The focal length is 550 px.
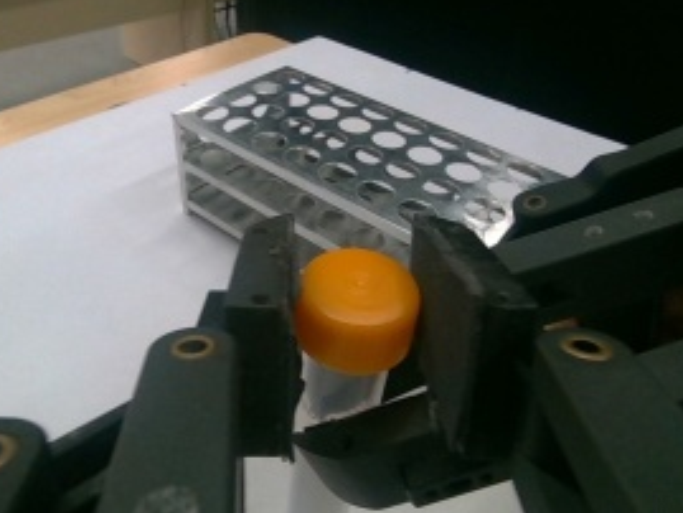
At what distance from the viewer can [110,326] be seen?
28.2 centimetres

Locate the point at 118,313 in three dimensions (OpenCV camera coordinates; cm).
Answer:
(-12.1, 3.1, 28.9)

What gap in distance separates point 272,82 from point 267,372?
0.303 m

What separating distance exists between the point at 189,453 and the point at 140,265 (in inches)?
11.30

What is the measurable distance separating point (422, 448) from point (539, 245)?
0.185ft

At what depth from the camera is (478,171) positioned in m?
0.291

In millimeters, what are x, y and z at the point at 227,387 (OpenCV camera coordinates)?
(-13, 15, 62)

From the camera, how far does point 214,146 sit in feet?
1.098

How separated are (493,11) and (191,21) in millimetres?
1051

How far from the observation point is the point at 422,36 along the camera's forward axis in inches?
44.96

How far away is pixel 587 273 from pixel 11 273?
0.989 feet

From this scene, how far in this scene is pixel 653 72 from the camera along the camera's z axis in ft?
2.823

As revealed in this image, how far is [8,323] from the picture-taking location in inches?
10.82

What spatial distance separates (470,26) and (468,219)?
3.000 ft

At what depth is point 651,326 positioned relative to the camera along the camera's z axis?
0.137 m

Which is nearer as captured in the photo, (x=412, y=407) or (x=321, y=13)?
(x=412, y=407)

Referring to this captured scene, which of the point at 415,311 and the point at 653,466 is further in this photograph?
the point at 415,311

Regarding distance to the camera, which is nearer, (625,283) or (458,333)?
(458,333)

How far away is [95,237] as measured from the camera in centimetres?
33.3

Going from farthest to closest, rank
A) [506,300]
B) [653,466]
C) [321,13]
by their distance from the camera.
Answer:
[321,13] > [506,300] > [653,466]

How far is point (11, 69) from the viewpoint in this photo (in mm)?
1996

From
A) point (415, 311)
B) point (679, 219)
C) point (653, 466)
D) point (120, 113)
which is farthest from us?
point (120, 113)

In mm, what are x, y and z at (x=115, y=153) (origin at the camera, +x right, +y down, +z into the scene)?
(-173, -78, 407)
